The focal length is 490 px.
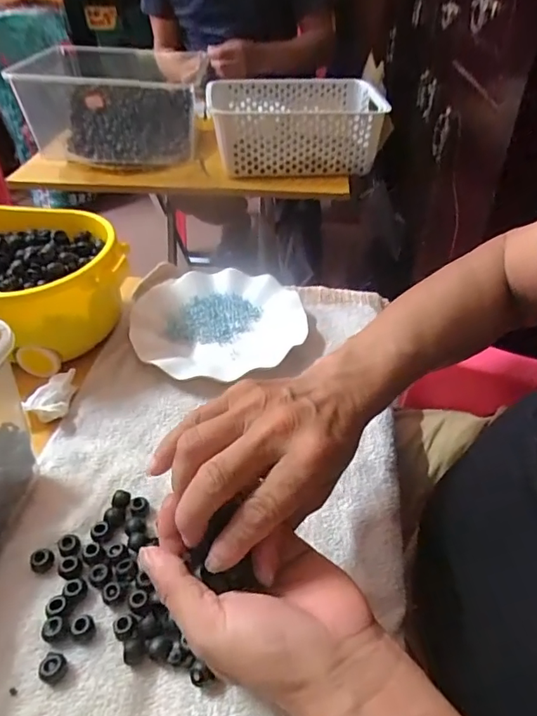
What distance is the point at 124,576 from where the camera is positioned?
0.342m

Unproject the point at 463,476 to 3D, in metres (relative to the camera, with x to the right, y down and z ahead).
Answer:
(0.158, 0.096, 0.386)

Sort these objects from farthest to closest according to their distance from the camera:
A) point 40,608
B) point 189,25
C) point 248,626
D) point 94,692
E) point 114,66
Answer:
point 189,25, point 114,66, point 40,608, point 94,692, point 248,626

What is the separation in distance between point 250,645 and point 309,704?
38 millimetres

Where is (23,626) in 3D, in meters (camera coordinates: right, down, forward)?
(-0.160, 0.177, 0.331)

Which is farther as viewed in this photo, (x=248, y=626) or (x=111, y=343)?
(x=111, y=343)

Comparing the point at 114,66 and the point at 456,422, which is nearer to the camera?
the point at 456,422

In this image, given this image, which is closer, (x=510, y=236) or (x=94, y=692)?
(x=94, y=692)

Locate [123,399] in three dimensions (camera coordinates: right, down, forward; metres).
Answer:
(-0.137, 0.040, 0.479)

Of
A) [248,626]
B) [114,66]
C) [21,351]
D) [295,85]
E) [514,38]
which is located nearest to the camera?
[248,626]

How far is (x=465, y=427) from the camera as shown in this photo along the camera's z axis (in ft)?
1.650

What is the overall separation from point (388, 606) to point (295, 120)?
0.751 metres

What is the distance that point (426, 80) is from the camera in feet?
3.855

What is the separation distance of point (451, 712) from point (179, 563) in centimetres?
15.8

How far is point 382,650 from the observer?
24.7 cm

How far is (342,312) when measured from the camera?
1.901 feet

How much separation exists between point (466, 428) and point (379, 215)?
0.978 metres

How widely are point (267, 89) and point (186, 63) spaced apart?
15.55 inches

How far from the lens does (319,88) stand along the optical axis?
970 mm

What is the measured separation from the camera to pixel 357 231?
1.368m

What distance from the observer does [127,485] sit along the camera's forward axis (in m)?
0.407

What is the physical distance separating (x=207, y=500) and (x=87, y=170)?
2.706 feet

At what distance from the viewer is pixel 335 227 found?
1.341 meters
